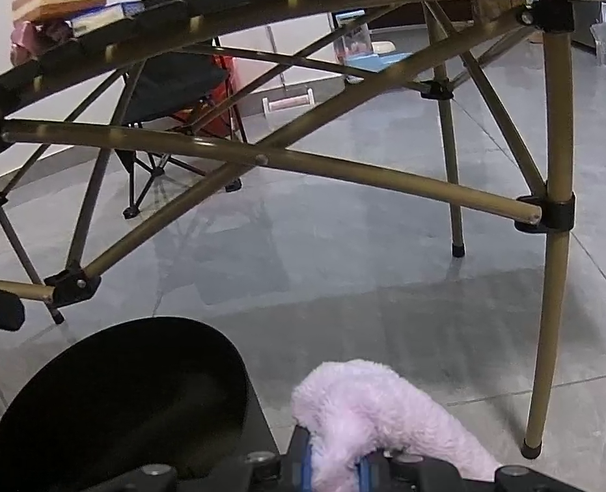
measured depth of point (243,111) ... 1950 millimetres
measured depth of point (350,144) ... 1436 millimetres
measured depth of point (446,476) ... 78 millimetres
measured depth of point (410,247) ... 893 millimetres
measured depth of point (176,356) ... 397 millimetres
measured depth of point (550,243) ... 344 millimetres
